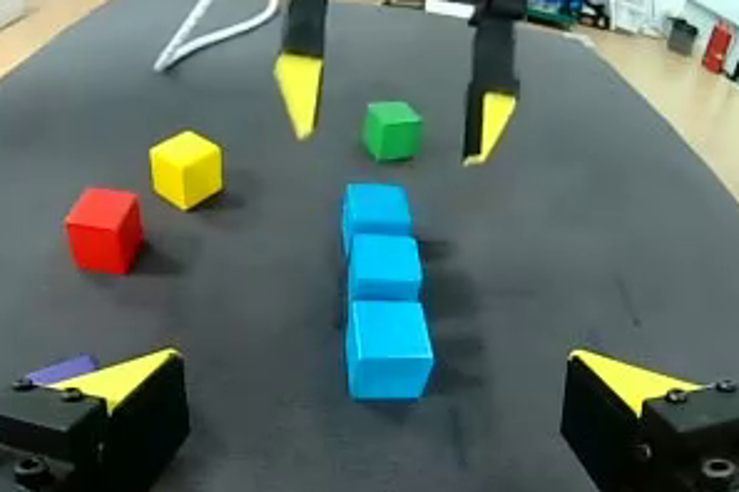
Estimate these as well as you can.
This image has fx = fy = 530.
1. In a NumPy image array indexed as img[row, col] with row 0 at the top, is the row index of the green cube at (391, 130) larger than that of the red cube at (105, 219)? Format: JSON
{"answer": "no"}
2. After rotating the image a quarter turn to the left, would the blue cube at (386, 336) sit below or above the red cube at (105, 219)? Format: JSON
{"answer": "above"}
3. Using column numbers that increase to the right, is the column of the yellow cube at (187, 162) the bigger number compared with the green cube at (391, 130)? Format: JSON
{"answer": "no"}
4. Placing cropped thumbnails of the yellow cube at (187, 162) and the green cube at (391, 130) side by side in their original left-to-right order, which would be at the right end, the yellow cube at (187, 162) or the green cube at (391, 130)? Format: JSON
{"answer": "the green cube"}
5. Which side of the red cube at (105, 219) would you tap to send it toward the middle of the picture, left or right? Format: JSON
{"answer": "left"}
